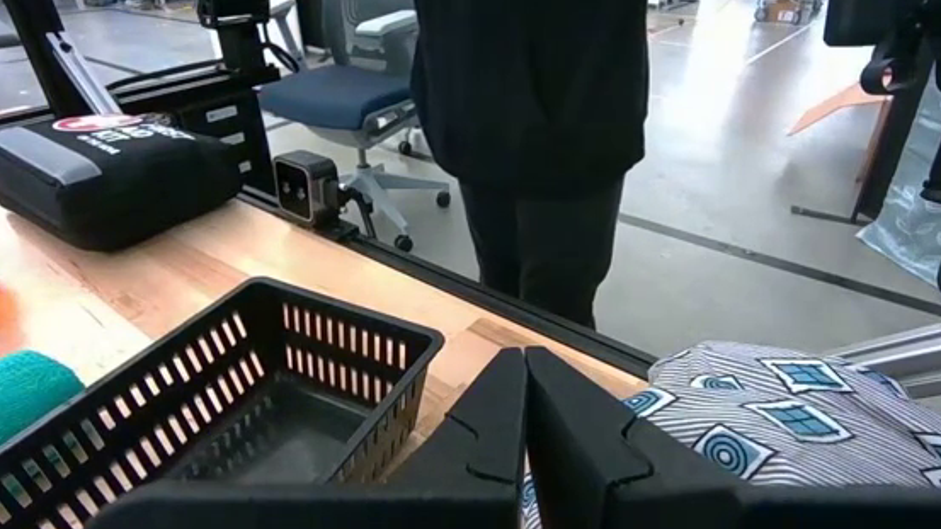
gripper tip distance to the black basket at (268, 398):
20.6 centimeters
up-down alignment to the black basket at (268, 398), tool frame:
9.9 centimeters down
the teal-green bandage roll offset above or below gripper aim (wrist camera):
7.1 centimeters down
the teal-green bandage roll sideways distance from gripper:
20.5 centimeters left
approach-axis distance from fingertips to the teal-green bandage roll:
10.0 centimeters
